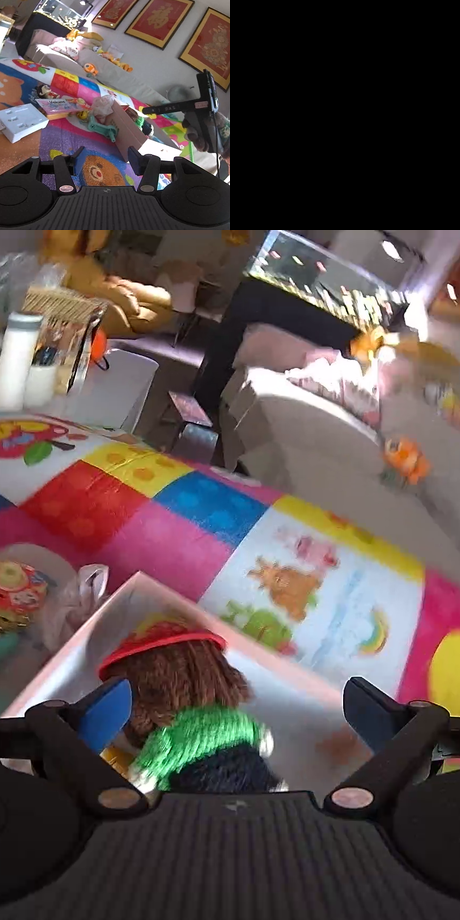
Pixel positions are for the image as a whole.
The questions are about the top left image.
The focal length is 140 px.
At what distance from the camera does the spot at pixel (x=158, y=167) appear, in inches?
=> I'd say 3.1 inches.
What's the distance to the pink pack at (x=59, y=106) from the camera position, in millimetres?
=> That's 244 millimetres.
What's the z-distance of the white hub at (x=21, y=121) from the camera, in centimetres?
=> About 15.0 centimetres from the camera.
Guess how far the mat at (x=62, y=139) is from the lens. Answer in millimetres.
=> Looks like 208 millimetres.
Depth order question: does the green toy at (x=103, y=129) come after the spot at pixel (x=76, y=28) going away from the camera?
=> Nope
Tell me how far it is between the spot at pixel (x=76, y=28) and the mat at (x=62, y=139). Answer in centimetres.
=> approx 262.5 centimetres
